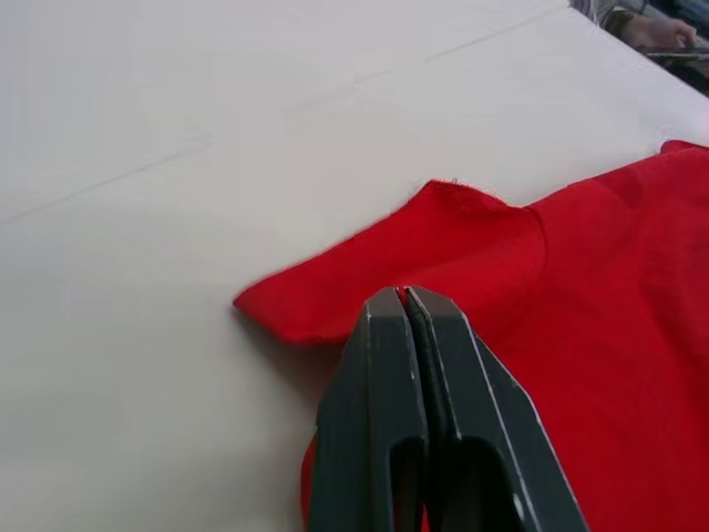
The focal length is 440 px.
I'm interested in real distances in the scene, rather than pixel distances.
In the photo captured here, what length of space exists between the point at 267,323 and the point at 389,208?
9.0 cm

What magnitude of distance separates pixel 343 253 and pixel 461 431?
0.379ft

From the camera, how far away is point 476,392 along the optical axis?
6.1cm

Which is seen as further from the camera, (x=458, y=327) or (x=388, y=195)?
(x=388, y=195)

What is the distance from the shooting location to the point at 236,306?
0.472ft

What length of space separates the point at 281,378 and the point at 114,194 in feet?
0.316

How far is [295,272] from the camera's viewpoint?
0.501 ft

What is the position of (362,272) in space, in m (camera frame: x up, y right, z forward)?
(-0.002, 0.003, 0.160)

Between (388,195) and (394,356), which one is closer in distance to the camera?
(394,356)

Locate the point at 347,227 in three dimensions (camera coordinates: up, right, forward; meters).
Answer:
(0.016, -0.003, 0.186)

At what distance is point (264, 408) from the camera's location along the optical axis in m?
0.126

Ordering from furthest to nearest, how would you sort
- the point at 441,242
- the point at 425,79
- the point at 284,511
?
the point at 425,79 > the point at 441,242 > the point at 284,511

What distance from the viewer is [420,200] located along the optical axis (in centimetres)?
19.4

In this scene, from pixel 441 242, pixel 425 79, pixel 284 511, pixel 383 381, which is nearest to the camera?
pixel 383 381

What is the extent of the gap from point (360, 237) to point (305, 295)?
0.137ft

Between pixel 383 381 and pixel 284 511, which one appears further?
pixel 284 511

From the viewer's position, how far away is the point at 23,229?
0.474 feet

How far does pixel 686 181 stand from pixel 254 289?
0.248 meters

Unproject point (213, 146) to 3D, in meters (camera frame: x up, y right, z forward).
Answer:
(0.053, -0.063, 0.193)

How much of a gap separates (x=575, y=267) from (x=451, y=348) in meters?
0.144

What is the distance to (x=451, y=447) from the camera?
2.22 inches

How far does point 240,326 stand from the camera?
0.141 metres

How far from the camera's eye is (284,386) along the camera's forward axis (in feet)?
0.430
